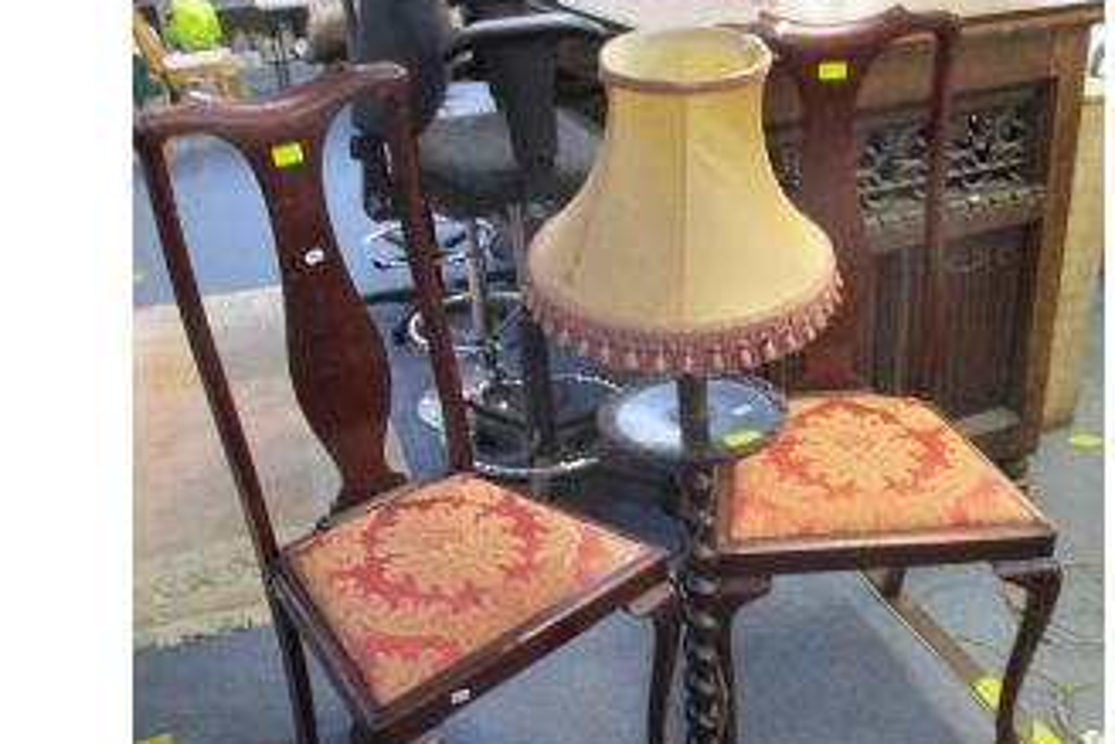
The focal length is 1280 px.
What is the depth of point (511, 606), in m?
1.508
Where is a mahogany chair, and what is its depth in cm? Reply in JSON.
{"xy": [392, 535], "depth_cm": 162.6}
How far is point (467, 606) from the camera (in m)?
1.509
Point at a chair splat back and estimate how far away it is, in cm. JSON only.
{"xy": [307, 276], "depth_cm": 159.8}
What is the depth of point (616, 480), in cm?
243.9
